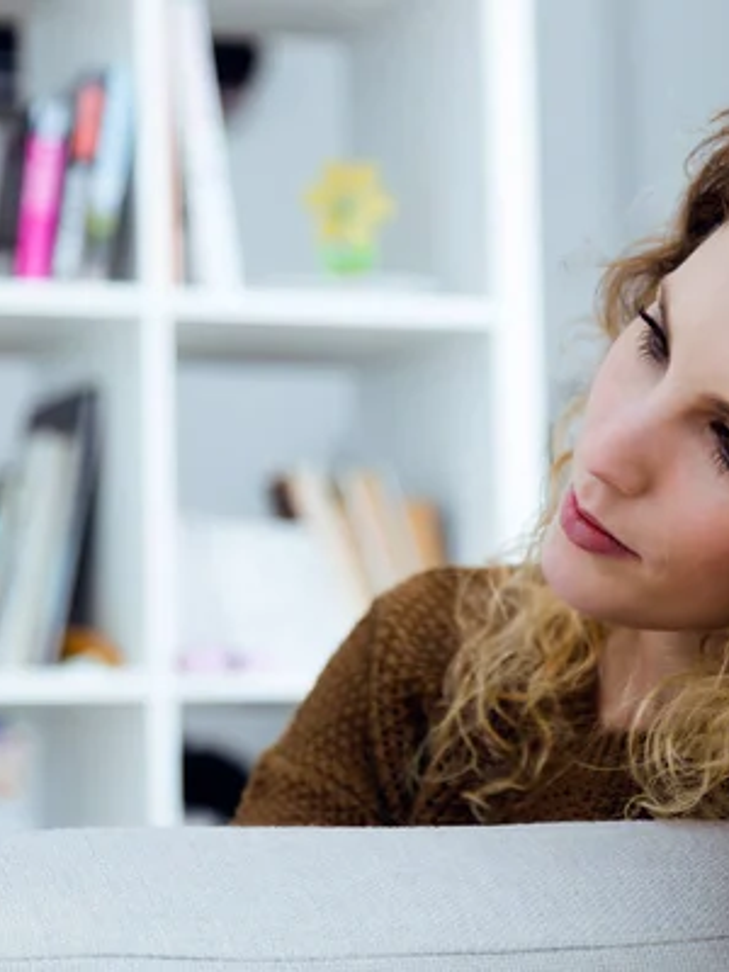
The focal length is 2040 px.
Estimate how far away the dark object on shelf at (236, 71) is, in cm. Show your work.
Opposite edges: (230, 35), (230, 116)
Real size ≈ 11.6 cm
Size in pixels = 116 - 35 = 81 px
Depth = focal length * real size / size in pixels = 2040 * 11.6 / 81 = 292.1 cm
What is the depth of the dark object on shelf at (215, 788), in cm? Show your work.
Opposite edges: (215, 748), (215, 822)
Real size ≈ 10.3 cm
Size in pixels = 822 - 748 = 74 px
Depth = focal length * real size / size in pixels = 2040 * 10.3 / 74 = 283.9 cm
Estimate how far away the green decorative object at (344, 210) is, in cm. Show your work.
Opposite edges: (349, 158), (349, 275)
Real size ≈ 14.8 cm
Size in pixels = 275 - 158 = 117 px
Depth = focal length * real size / size in pixels = 2040 * 14.8 / 117 = 258.1 cm
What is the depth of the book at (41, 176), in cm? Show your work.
Opposite edges: (53, 96), (31, 277)
Real size ≈ 21.9 cm
Size in pixels = sqrt((53 - 31)^2 + (277 - 96)^2) = 182 px
Depth = focal length * real size / size in pixels = 2040 * 21.9 / 182 = 245.5 cm
